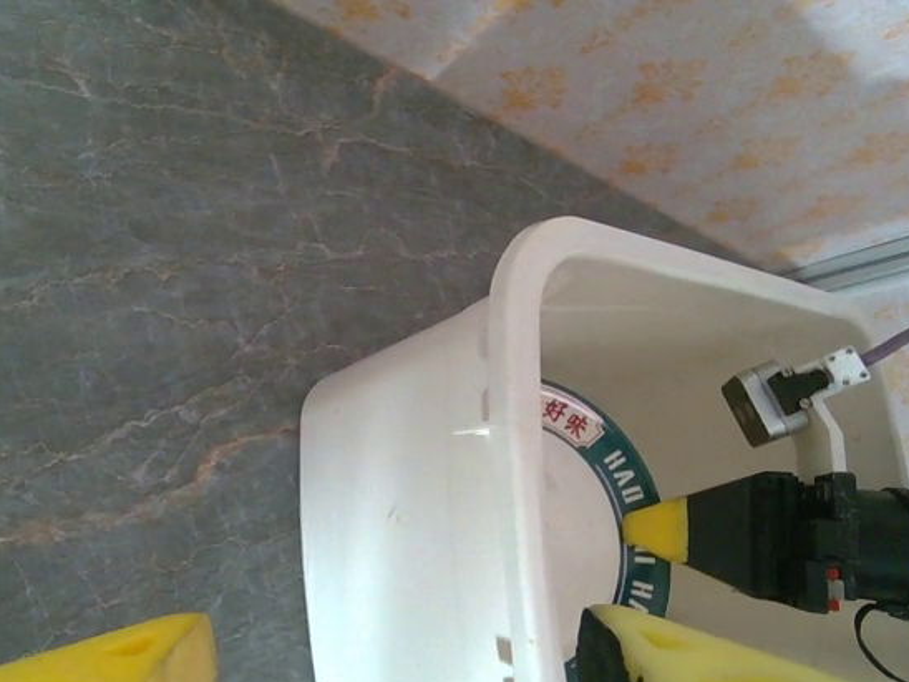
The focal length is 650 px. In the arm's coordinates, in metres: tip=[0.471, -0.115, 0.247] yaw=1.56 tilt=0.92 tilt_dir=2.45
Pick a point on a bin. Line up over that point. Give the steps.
Bin: pixel (412, 531)
Spot straight below the gripper: (52, 580)
Error right in the image ≈ 0.102 m
Error up in the image ≈ 0.018 m
Image right, in the arm's axes = (cos(yaw), sin(yaw)) = (cos(1.56), sin(1.56)) = (0.011, 1.000)
Image up, in the arm's axes = (-sin(yaw), cos(yaw)) = (-1.000, 0.011)
Move = error right × image right + error up × image up = 0.102 × (0.011, 1.000) + 0.018 × (-1.000, 0.011) = (-0.017, 0.102) m
Target = tip + move = (0.471, -0.115) + (-0.017, 0.102) = (0.454, -0.013) m
Distance to move = √((-0.017)² + 0.102²) = 0.103 m
Already lined up (within 0.02 m)? 0.103 ≥ 0.02, so no
